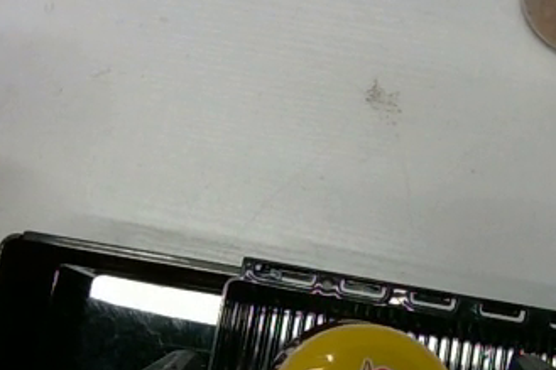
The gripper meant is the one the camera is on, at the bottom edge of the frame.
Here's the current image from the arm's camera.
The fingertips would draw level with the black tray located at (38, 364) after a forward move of 7.4 centimeters.
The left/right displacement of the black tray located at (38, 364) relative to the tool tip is 13.5 centimeters to the left.
